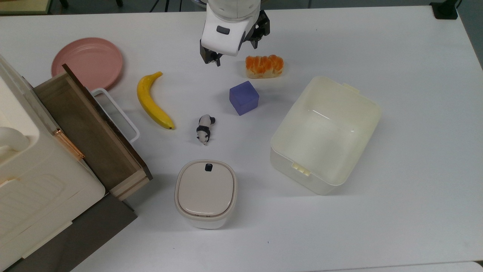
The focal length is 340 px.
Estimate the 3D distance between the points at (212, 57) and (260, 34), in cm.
11.4
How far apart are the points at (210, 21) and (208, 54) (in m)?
0.125
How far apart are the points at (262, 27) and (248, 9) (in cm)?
15.2
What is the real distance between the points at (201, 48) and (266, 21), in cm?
14.0
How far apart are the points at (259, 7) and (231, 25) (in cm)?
5.9
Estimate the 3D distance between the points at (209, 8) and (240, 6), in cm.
6.2
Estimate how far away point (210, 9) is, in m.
0.544
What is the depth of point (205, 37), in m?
0.549
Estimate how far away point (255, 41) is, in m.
0.722
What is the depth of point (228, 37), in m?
0.545
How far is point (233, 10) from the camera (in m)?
0.517
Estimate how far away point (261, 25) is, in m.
0.671
